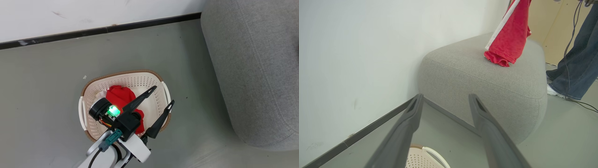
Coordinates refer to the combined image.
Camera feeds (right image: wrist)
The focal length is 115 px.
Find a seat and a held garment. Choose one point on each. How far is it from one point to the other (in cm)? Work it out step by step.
Seat: pixel (485, 77), depth ≈ 41.5 cm
Held garment: pixel (507, 39), depth ≈ 41.6 cm
Difference in the image plane ≈ 16.0 cm
Depth difference = 41.6 - 41.5 = 0.1 cm
Straight-line distance = √(difference in the image plane² + depth difference²) = √(16.0² + 0.1²) = 16.0 cm
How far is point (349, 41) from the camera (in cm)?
33.5
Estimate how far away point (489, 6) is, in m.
1.022
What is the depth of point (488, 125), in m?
0.078
